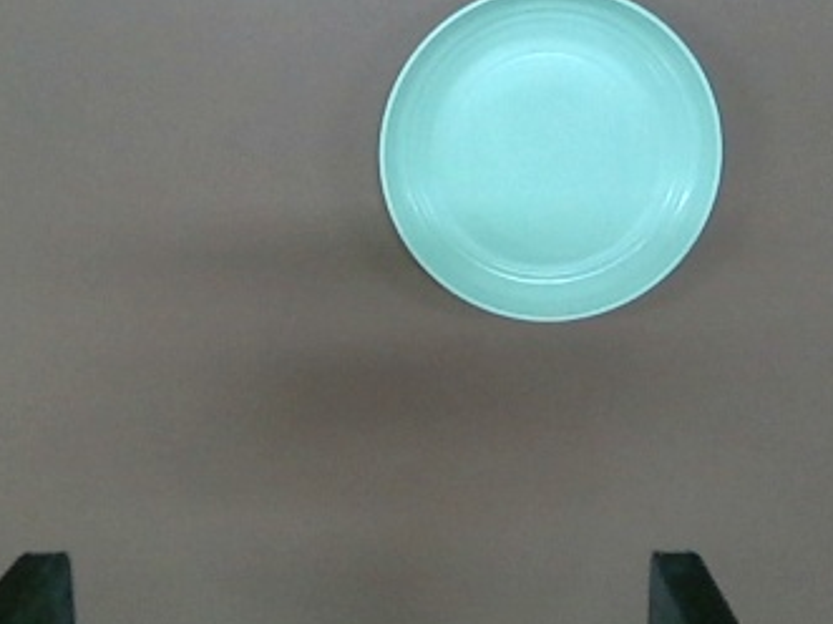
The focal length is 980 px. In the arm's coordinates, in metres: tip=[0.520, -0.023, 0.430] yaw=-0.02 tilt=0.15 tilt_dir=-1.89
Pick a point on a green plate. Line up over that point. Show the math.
Green plate: pixel (549, 142)
Spot straight below the gripper: (439, 146)
Offset right in the image ≈ 0.066 m
Offset up in the image ≈ 0.001 m
Image right, in the arm's axes = (cos(yaw), sin(yaw)) = (cos(-0.02), sin(-0.02)) = (1.000, -0.020)
Image up, in the arm's axes = (-sin(yaw), cos(yaw)) = (0.020, 1.000)
Move = offset right × image right + offset up × image up = 0.066 × (1.000, -0.020) + 0.001 × (0.020, 1.000) = (0.066, 0.000) m
Goal = tip + move = (0.520, -0.023) + (0.066, 0.000) = (0.586, -0.023) m
Length of the move = √(0.066² + 0.000²) = 0.066 m
Lined up before moving (within 0.02 m)? 0.066 ≥ 0.02, so no
